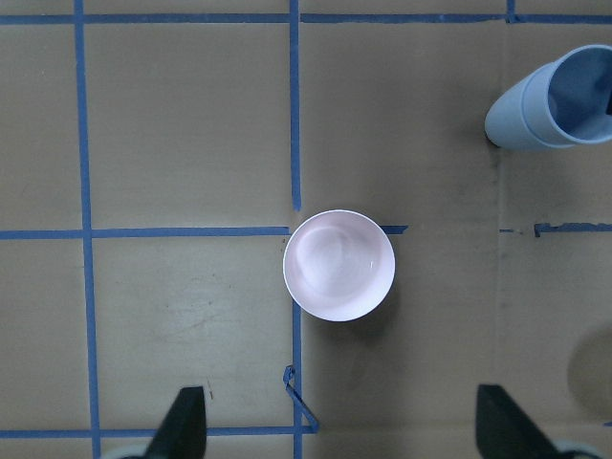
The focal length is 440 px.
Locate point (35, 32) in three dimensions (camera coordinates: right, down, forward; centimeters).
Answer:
(-30.5, -21.8, 48.9)

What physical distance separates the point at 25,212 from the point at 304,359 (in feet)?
1.187

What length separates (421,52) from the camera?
1.637 ft

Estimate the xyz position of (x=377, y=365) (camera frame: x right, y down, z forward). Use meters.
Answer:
(0.079, 0.162, 0.524)

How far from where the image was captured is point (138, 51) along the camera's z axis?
493mm

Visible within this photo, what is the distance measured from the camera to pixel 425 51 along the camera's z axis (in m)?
0.499

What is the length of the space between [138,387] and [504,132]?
1.634 feet

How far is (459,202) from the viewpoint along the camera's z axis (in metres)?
0.512

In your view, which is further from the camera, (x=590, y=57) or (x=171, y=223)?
(x=171, y=223)

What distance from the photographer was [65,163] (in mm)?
500

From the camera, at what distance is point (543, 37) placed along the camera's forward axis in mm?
501

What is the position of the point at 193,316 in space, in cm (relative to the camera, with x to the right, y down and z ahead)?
(-13.6, 10.3, 51.5)

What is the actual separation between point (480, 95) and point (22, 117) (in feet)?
1.700

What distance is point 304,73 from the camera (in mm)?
498

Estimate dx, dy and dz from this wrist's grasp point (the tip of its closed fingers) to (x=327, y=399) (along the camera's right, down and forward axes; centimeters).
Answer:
(0.9, 14.4, 36.5)

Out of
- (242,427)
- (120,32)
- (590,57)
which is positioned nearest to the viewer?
(590,57)

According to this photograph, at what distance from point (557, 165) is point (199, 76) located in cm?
42.3

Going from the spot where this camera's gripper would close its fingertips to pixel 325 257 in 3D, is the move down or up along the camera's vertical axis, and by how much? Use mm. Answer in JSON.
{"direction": "up", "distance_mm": 25}

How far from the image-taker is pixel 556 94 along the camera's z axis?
0.444 m

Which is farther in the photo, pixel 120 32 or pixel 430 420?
pixel 430 420

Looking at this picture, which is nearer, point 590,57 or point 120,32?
point 590,57

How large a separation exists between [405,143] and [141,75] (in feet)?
1.011

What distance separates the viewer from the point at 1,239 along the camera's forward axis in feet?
1.652

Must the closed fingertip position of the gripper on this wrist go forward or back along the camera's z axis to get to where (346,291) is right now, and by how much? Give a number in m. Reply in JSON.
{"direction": "forward", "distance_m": 0.350}

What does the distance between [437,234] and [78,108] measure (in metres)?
0.432

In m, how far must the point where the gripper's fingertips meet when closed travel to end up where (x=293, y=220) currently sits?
0.358

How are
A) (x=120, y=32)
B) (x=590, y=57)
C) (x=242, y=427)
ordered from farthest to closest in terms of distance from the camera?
(x=242, y=427), (x=120, y=32), (x=590, y=57)
